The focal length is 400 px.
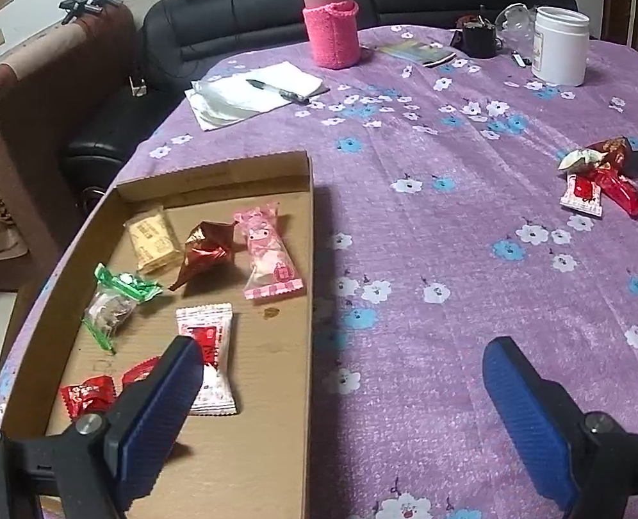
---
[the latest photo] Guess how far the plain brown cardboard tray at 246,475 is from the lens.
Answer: 7.4 inches
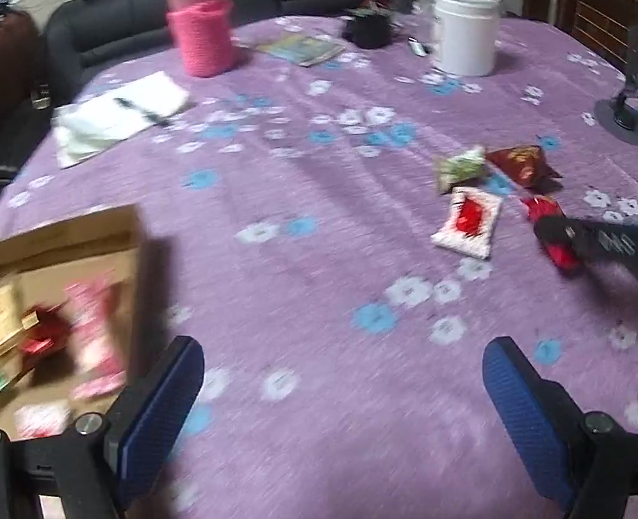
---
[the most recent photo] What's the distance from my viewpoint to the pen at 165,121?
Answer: 16.8 inches
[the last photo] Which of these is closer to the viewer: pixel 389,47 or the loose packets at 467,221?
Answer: The loose packets at 467,221
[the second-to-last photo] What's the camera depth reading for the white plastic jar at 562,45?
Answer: 15.8 inches
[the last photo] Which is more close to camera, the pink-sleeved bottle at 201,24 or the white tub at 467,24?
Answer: The white tub
